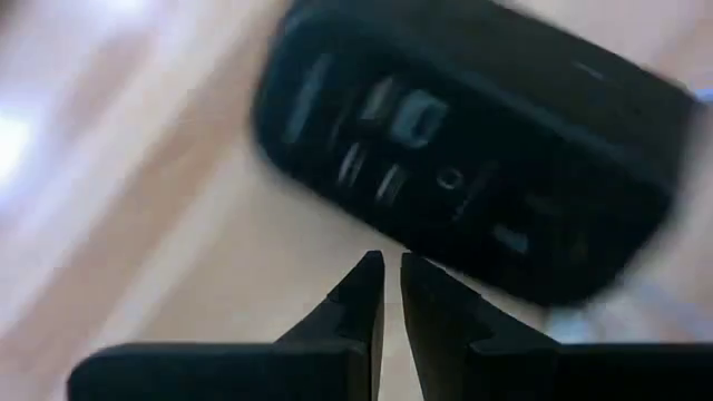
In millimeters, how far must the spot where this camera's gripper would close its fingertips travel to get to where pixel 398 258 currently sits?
37

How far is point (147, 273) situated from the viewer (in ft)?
0.503

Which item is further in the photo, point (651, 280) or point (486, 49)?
point (651, 280)

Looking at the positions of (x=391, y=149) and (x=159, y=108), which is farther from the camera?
(x=159, y=108)

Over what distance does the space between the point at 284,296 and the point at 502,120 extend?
111mm

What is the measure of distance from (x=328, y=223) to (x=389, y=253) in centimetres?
2.8

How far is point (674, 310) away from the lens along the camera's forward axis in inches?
5.60

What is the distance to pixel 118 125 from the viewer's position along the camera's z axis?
0.504 ft

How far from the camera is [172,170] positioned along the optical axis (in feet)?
0.500

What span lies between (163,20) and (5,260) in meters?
0.125

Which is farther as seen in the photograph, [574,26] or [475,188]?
[574,26]

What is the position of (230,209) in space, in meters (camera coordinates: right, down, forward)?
(-0.054, 0.002, 0.151)

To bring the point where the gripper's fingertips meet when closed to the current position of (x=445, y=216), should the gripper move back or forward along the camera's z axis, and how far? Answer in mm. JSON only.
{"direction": "back", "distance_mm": 18}

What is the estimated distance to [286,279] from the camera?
0.150 m

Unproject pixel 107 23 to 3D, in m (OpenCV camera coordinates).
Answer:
(-0.108, -0.077, 0.153)

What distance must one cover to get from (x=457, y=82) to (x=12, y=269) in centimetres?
19.8

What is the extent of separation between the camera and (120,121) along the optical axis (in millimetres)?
153

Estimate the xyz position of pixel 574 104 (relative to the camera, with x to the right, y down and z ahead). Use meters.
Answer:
(0.047, -0.022, 0.078)

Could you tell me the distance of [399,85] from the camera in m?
0.081

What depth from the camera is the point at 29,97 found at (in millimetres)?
156

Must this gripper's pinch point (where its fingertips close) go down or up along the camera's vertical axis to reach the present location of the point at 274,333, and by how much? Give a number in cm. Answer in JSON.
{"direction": "down", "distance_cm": 3.5}

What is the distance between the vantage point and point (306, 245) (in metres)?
0.150

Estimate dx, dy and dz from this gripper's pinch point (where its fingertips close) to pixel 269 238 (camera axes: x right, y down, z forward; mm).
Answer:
(-48, -5, 41)

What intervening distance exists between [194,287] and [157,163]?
0.055 meters

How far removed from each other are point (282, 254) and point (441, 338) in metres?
0.095
